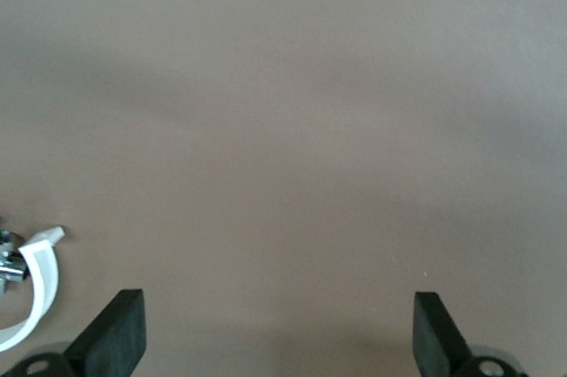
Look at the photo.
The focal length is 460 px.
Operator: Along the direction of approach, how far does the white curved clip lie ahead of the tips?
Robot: 20.9 centimeters.
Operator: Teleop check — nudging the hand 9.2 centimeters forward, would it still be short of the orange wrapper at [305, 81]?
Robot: I don't see an orange wrapper.
